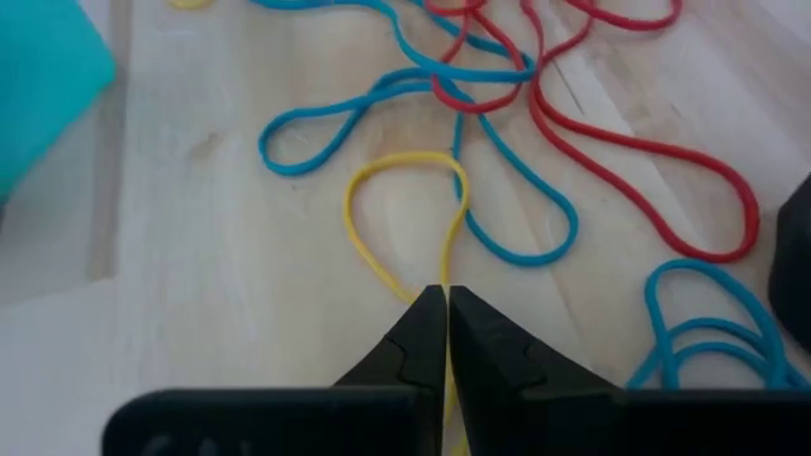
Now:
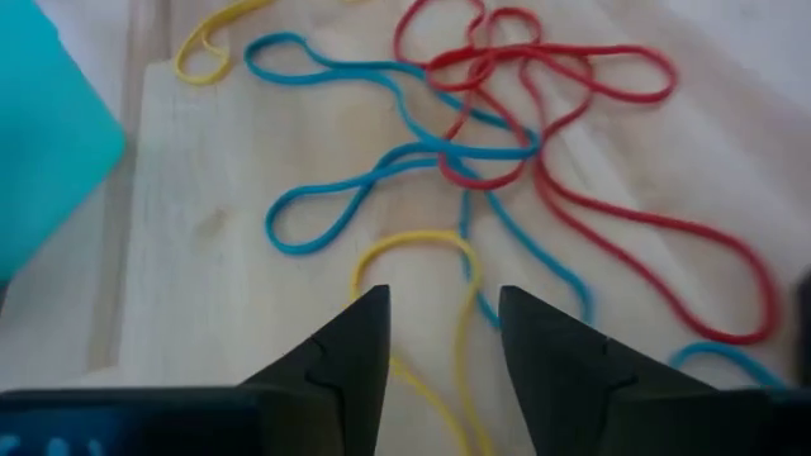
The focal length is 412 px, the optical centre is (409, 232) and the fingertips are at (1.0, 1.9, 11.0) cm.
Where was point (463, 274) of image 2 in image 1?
[455, 193]
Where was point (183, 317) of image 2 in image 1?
[177, 235]
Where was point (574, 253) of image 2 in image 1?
[564, 177]
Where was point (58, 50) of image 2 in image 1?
out of view
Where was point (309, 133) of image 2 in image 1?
[303, 57]
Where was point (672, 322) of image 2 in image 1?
[653, 241]
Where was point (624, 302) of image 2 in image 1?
[609, 223]
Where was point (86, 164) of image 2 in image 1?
[76, 86]
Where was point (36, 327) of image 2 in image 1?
[34, 244]
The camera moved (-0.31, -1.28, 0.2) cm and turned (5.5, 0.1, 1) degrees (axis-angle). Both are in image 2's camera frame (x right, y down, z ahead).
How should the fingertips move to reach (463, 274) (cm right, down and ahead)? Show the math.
In image 1: (455, 193)
Lens distortion: small
Without the rotation = (455, 193) rotated by (-5.5, -0.1, -1) degrees = (454, 232)
Disparity in y = 232 - 274 = -42 px
Pixels from centre = 232 - 232 = 0 px
Depth = (focal length · move down - pixels from centre · move ahead) / disparity = (412 · (-1.28) - 0 · 0.2) / (-42) = (-527.36 - 0) / (-42) = -527.36 / (-42) = 12.6 cm
Right of the camera = (x - centre x) · depth / focal length = (463 - 409) · 12.6 / 412 = 1.7 cm
Down from the camera = (y - centre y) · depth / focal length = (274 - 232) · 12.6 / 412 = 1.3 cm
Offset = (right, down, depth) - fingertips = (1.7, 1.3, 12.6) - (1.0, 1.9, 11.0) = (0.7, -0.6, 1.6) cm
Is that point where the fingertips would close? no
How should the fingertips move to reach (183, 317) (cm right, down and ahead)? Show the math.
In image 1: (177, 235)
Lens distortion: small
Without the rotation = (177, 235) rotated by (-5.5, -0.1, -1) degrees = (175, 279)
Disparity in y = 279 - 317 = -38 px
Pixels from centre = 279 - 232 = 47 px
Depth = (focal length · move down - pixels from centre · move ahead) / disparity = (412 · (-1.28) - 47 · 0.2) / (-38) = (-527.36 - 9.4) / (-38) = -536.76 / (-38) = 14.1 cm
Right of the camera = (x - centre x) · depth / focal length = (183 - 409) · 14.1 / 412 = -7.7 cm
Down from the camera = (y - centre y) · depth / focal length = (317 - 232) · 14.1 / 412 = 2.9 cm
Offset = (right, down, depth) - fingertips = (-7.7, 2.9, 14.1) - (1.0, 1.9, 11.0) = (-8.7, 1.0, 3.1) cm
Is that point where the fingertips would close? no
